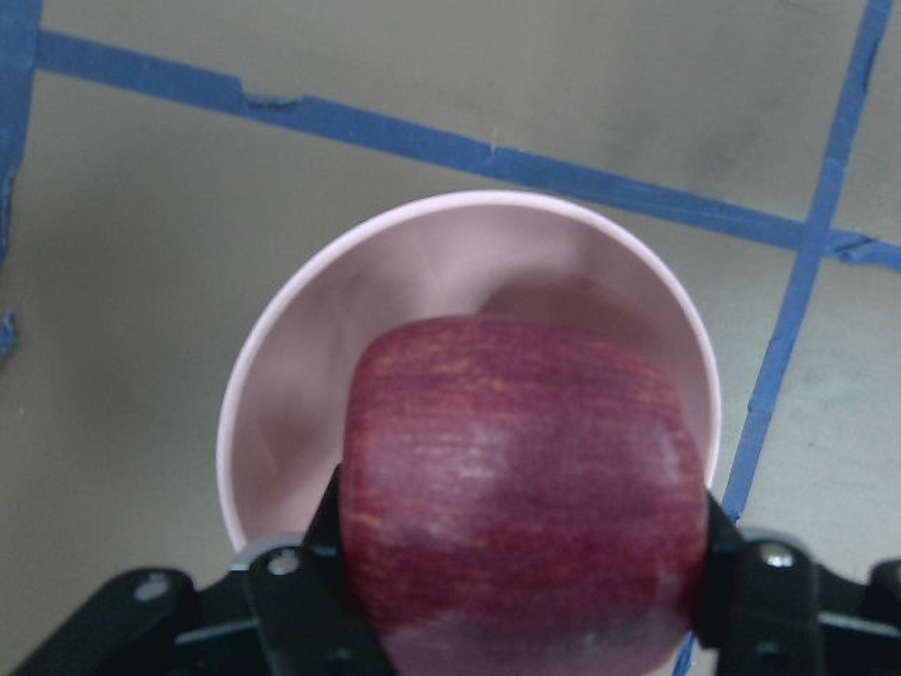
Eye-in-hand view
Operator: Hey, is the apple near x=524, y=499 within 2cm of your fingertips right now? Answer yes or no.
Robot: no
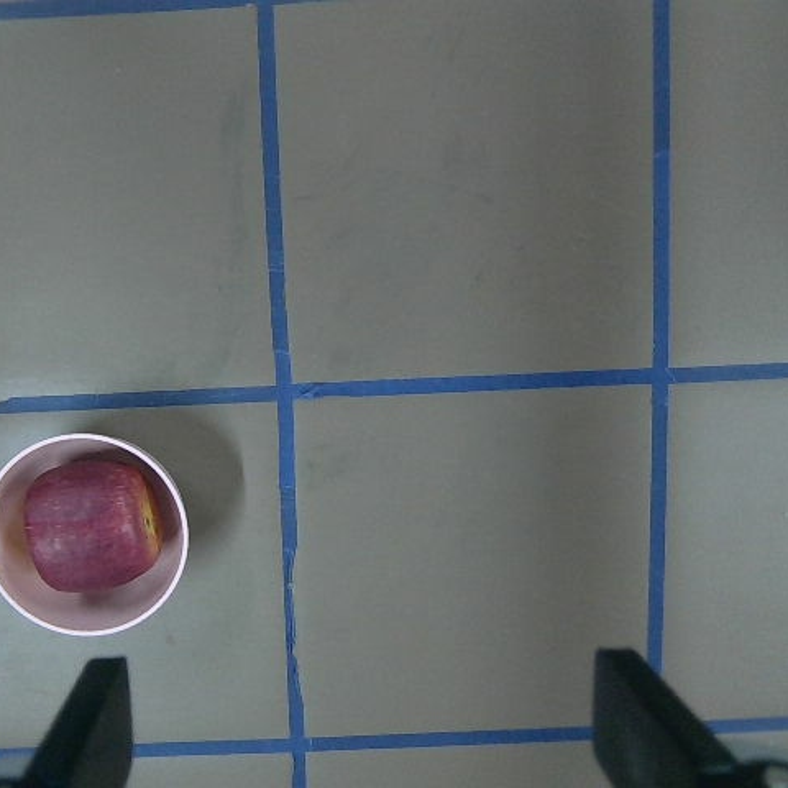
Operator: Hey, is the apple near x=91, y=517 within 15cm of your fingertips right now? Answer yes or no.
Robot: no
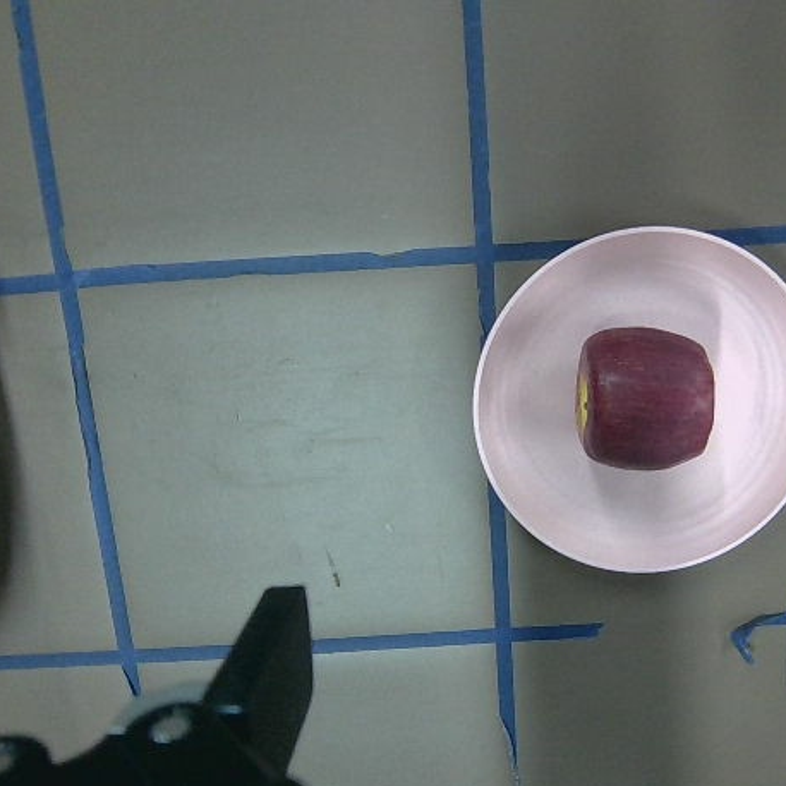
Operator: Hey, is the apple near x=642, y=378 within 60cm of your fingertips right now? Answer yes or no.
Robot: yes
